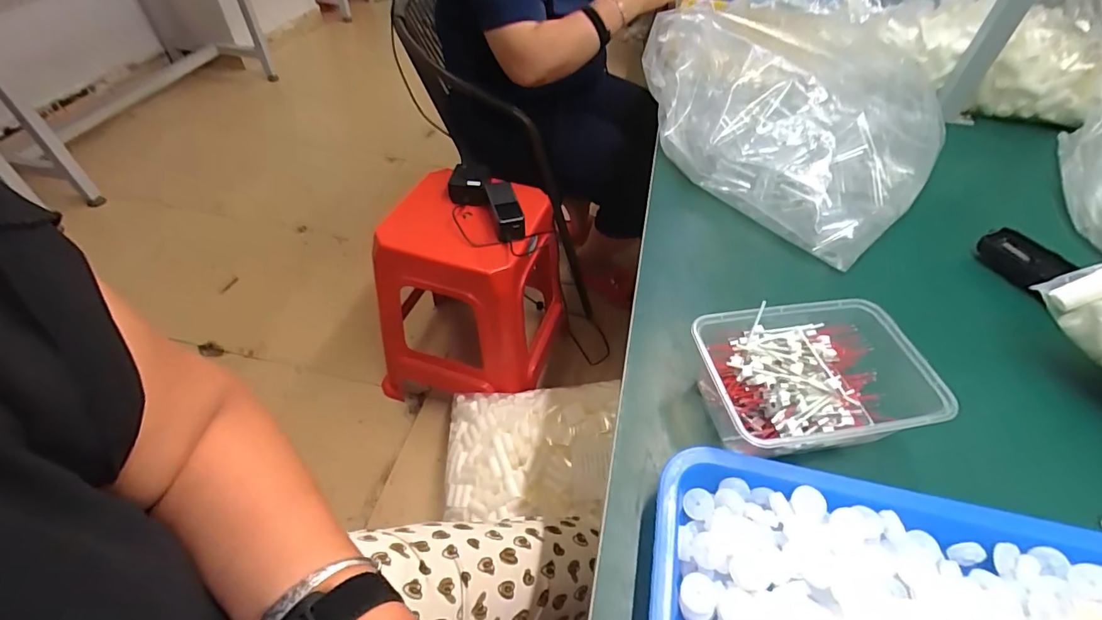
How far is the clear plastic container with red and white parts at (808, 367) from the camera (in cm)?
40.4
